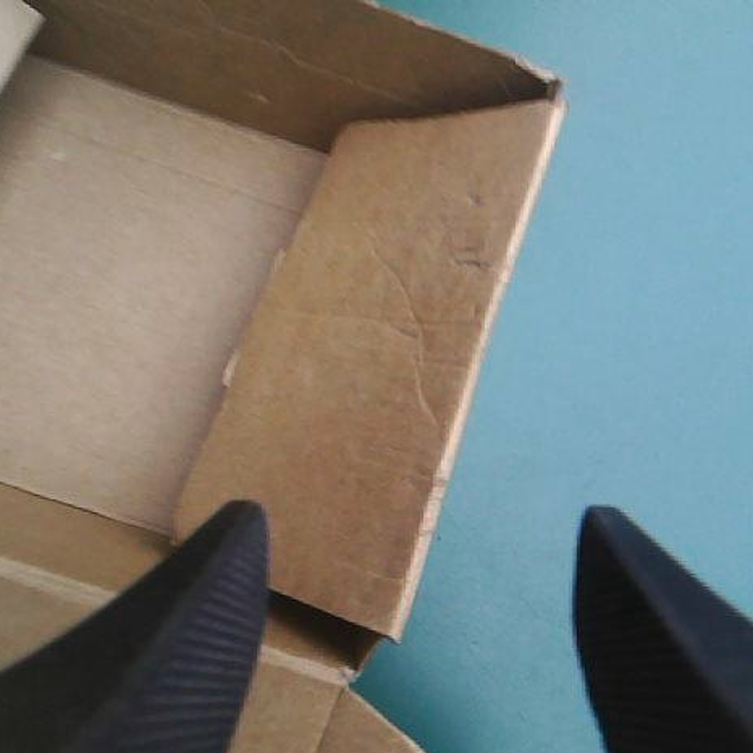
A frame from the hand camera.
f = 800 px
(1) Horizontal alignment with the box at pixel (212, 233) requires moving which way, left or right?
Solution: left
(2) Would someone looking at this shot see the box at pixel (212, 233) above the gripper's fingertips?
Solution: yes
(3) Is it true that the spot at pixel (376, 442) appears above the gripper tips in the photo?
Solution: yes
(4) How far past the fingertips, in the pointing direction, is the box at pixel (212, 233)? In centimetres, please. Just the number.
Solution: 23.0
